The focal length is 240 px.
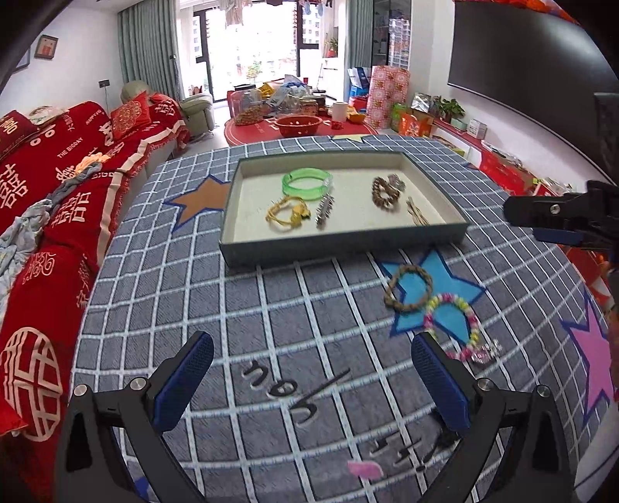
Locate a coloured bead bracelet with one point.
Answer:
(450, 326)

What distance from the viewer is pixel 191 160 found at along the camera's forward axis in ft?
1.479

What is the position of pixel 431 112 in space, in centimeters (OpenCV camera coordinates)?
(127.8, -163.5, 195.4)

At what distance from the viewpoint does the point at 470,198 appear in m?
0.347

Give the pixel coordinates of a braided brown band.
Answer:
[409, 288]

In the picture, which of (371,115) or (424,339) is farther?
(371,115)

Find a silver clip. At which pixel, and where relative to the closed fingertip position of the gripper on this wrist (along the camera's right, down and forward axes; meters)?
(324, 206), offset (0.015, -0.107, 0.162)

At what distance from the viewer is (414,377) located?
0.163m

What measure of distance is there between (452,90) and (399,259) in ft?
8.641

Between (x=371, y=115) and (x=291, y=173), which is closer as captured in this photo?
(x=291, y=173)

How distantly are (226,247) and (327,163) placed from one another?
0.806 feet

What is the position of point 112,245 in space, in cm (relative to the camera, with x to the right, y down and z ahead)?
(-30.2, -2.9, 26.6)

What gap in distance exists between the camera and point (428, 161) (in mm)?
443

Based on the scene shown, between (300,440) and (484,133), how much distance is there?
2460 mm

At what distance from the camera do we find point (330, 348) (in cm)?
18.3

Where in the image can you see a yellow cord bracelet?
(287, 214)

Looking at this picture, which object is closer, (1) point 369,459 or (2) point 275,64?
(1) point 369,459

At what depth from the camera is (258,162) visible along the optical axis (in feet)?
1.179

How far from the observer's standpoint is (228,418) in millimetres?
143

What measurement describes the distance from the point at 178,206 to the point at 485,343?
437 mm

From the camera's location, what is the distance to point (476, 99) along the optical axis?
1421 mm

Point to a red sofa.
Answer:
(46, 185)

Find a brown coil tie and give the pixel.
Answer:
(384, 193)
